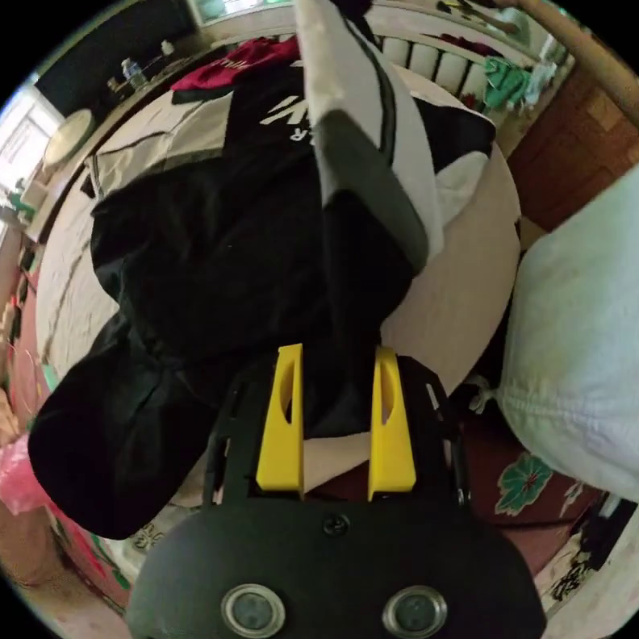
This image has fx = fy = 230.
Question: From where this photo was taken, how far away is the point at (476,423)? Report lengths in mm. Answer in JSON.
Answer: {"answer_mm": 285}

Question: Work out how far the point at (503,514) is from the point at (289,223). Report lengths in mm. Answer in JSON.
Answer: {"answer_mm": 598}

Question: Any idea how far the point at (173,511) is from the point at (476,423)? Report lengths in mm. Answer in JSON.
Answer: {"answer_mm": 493}

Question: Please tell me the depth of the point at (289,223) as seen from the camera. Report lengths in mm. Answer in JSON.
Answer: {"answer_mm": 254}

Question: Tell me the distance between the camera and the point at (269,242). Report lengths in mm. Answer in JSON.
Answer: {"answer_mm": 251}

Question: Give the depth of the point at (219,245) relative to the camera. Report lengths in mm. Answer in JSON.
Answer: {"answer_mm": 259}

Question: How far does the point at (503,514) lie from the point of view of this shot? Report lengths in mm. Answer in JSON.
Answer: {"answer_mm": 225}

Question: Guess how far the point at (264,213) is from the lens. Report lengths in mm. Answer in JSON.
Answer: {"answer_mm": 261}

